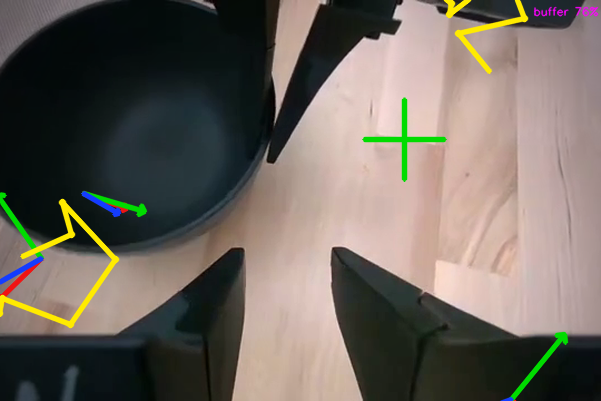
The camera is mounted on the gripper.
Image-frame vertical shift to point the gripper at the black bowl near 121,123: up
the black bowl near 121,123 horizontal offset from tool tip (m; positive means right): -0.10
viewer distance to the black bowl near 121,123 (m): 0.23
